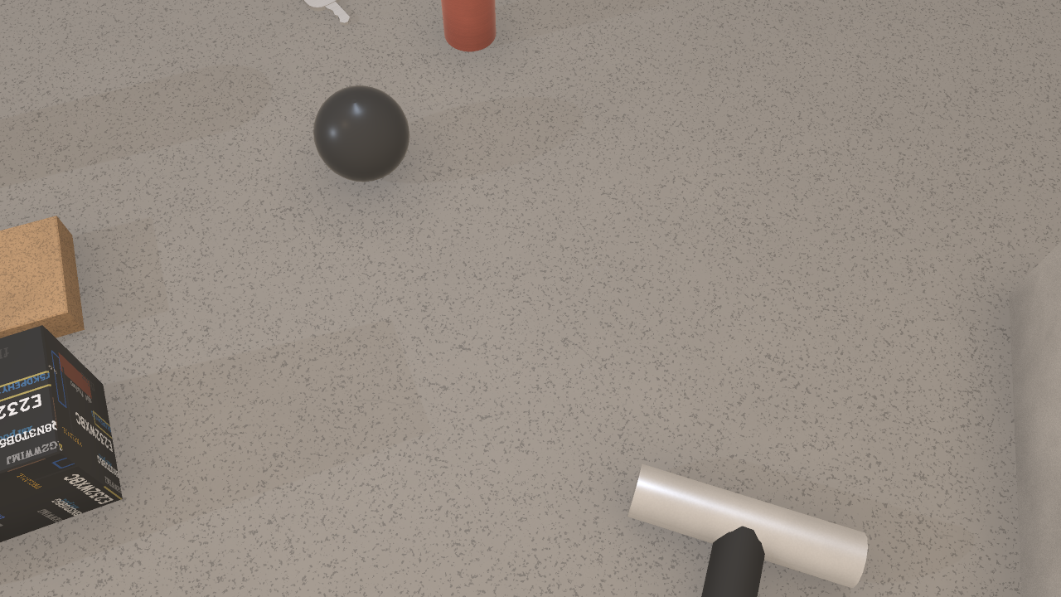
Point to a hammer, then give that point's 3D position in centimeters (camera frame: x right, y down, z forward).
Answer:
(746, 533), at (10.2, 11.0, 40.5)

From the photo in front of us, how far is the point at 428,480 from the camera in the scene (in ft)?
1.449

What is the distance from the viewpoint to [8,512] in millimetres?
401

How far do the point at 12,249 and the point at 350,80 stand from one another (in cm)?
22.7

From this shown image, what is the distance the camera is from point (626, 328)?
1.597 ft

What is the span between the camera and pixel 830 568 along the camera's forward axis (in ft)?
1.317

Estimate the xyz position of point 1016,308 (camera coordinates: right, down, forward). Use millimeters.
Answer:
(275, 6, 488)

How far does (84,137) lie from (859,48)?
0.520 meters

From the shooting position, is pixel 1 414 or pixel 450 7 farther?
pixel 450 7

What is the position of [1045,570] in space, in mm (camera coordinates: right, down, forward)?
(240, 126, 401)

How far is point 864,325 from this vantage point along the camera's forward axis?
49.0cm

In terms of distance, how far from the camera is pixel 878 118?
1.860 ft

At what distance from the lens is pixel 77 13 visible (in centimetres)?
60.5

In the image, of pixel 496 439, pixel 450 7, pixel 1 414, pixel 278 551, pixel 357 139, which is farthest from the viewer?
pixel 450 7

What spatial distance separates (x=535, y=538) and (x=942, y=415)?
22.8 centimetres

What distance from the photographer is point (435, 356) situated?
47.7 centimetres

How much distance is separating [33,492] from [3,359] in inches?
2.45

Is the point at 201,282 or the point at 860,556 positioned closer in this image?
the point at 860,556
